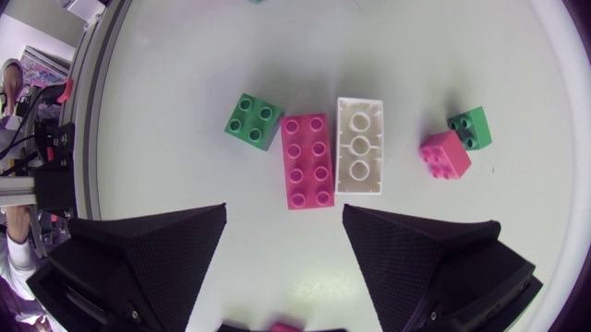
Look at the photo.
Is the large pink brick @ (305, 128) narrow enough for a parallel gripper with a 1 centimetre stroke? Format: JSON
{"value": false}
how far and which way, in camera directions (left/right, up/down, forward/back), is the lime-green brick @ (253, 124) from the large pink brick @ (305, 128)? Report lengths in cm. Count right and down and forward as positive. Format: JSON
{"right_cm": -3.5, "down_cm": -0.4, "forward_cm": 0.4}
